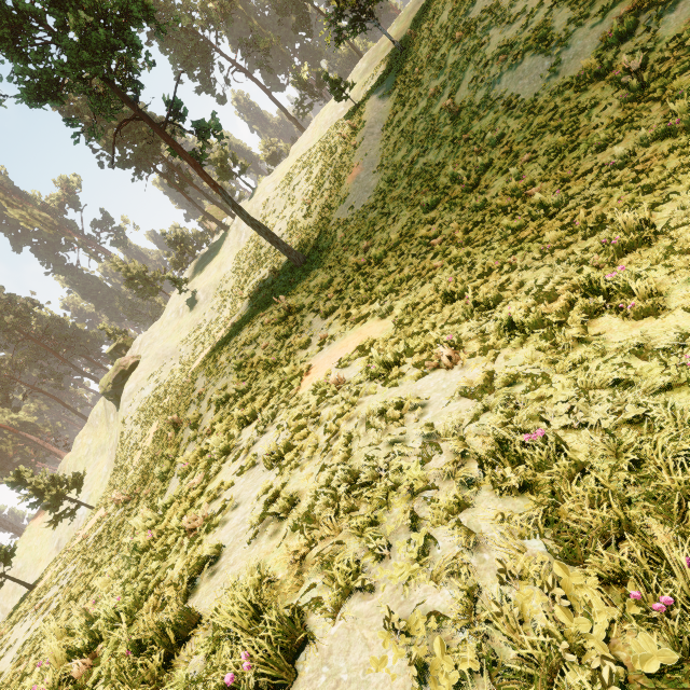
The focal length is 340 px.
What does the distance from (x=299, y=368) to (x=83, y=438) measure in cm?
5977

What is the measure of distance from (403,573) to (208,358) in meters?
17.4

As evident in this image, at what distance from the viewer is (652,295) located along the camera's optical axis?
11.9 ft

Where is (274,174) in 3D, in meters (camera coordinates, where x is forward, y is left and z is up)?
(44.47, 9.10, 22.03)

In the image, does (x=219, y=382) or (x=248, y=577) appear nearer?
(x=248, y=577)

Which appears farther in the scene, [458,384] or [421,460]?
[458,384]

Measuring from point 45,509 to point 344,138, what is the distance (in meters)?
42.3

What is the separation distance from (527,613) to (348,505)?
1.78 metres

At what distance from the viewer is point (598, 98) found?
9211 millimetres

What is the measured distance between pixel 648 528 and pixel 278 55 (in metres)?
92.1

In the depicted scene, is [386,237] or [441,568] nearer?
[441,568]

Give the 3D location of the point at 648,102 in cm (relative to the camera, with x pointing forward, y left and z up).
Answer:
(770, -678, 540)

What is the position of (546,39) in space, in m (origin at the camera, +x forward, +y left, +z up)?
(11.93, -6.95, 10.57)

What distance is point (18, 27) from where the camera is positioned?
14648mm

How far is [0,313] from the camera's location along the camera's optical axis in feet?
173

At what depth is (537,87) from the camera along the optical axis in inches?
458

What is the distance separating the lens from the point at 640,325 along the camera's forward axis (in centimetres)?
356

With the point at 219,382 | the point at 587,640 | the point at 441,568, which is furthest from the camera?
the point at 219,382

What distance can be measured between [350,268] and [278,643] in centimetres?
1273

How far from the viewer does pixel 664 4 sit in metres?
8.88

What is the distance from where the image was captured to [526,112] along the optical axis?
1151 centimetres

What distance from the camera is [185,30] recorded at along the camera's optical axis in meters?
45.4

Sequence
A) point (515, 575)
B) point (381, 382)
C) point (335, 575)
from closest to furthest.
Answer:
point (515, 575)
point (335, 575)
point (381, 382)
